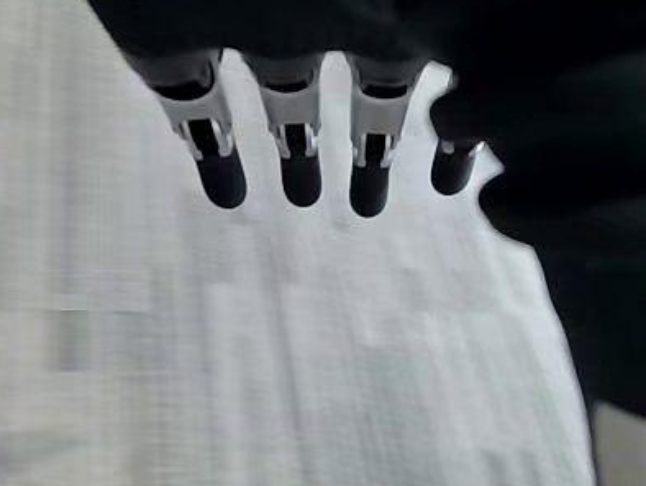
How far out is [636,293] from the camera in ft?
0.199

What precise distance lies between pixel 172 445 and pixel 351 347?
0.268 meters

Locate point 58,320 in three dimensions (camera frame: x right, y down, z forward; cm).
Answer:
(-30.5, 9.0, 58.0)

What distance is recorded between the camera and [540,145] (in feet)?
0.199

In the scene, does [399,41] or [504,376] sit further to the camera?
[504,376]

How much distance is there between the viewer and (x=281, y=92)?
0.141 metres

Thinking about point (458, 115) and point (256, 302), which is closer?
point (458, 115)

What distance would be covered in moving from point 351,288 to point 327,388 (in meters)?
0.164

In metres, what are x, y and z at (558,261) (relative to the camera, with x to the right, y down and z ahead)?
(0.032, 0.003, 0.067)

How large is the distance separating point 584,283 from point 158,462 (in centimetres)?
56.4

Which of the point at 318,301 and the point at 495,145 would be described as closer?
the point at 495,145

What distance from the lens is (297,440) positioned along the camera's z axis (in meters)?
0.602

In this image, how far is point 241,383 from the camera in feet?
2.020

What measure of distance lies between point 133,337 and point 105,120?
1.157 feet

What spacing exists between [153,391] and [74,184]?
1.010 feet

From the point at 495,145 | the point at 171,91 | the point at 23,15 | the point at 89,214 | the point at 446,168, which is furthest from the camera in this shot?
the point at 23,15

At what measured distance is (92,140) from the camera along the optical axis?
73.5 cm

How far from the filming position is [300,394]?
2.088 ft

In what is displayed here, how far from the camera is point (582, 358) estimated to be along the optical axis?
2.83 inches

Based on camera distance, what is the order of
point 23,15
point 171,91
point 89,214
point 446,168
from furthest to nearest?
point 23,15, point 89,214, point 446,168, point 171,91

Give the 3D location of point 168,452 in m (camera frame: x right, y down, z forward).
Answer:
(-0.169, 0.229, 0.543)

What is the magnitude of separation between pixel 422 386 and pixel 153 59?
68.2cm

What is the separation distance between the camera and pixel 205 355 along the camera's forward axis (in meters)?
0.618
